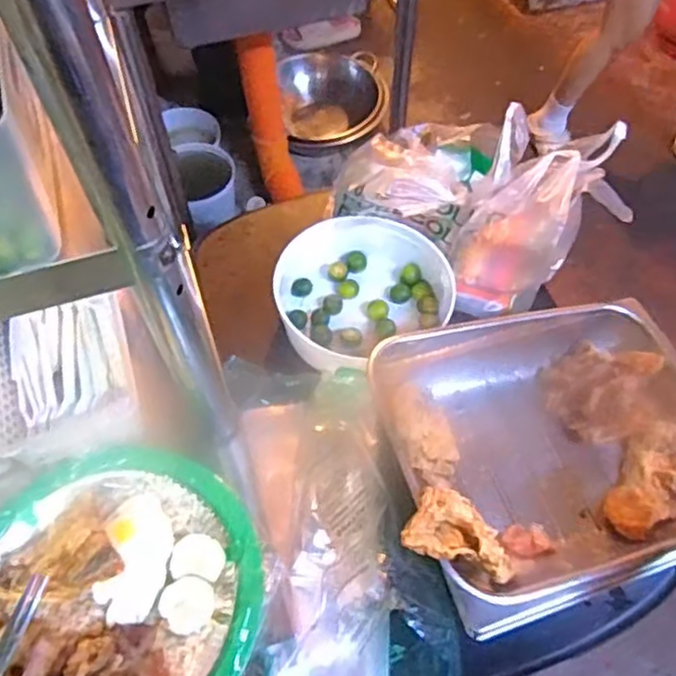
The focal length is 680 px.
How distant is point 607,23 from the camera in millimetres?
1568

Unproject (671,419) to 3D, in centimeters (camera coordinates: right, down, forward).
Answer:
(33.3, 8.0, 67.1)

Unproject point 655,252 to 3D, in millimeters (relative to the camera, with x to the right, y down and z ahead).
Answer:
(844, -231, 1761)

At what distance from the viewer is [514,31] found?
2.295m

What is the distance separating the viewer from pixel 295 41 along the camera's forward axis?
2.012m

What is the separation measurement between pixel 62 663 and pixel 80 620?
0.038m

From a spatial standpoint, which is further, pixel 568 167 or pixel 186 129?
pixel 186 129

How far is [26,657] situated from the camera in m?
0.537

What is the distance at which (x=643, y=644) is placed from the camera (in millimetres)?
1286

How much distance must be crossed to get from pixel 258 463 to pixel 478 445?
0.727 feet

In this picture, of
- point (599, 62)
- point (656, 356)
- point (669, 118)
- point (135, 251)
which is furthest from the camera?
point (669, 118)

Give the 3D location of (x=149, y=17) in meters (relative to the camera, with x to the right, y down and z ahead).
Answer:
(-0.525, -0.899, 1.856)

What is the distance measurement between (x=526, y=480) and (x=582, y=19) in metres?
2.233

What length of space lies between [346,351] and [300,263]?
0.126 m

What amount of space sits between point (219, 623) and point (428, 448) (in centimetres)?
22.4

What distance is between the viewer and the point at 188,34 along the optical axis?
45.63 inches

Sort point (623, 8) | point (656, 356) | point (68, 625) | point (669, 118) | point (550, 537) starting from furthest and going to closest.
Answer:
point (669, 118) > point (623, 8) > point (656, 356) > point (550, 537) > point (68, 625)

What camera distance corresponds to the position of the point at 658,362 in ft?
2.277

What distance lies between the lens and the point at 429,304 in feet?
2.755

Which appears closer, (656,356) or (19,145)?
(19,145)

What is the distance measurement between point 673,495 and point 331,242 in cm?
47.4

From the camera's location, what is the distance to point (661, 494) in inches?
25.59

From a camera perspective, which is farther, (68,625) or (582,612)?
(582,612)
